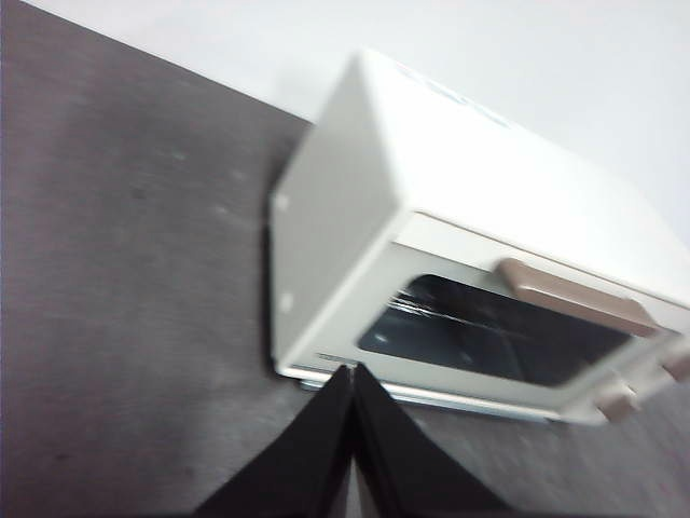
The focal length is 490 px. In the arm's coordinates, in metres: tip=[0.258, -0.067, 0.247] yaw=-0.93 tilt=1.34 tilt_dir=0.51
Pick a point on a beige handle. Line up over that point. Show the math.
Beige handle: at (535, 286)
Going straight down, the gripper lands: below the image
Gap right in the image: about 0.136 m
Gap up in the image: about 0.144 m
Image right, in the arm's axes = (cos(yaw), sin(yaw)) = (cos(-0.93), sin(-0.93)) = (0.598, -0.802)
Image up, in the arm's axes = (-sin(yaw), cos(yaw)) = (0.802, 0.598)
Move = gap right * image right + gap up * image up = 0.136 * (0.598, -0.802) + 0.144 * (0.802, 0.598) = (0.197, -0.023) m
New position = tip + move = (0.258, -0.067) + (0.197, -0.023) = (0.455, -0.090) m
Length of the move = sqrt(0.197^2 + (-0.023)^2) = 0.198 m
Lined up before moving (within 0.02 m)? 0.198 >= 0.02, so no
